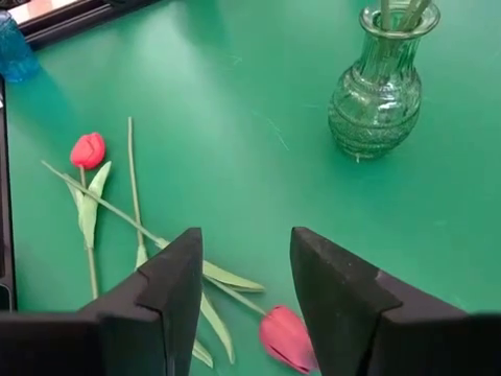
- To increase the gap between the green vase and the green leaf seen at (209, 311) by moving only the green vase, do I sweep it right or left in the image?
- right
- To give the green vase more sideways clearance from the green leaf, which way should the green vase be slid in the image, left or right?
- right
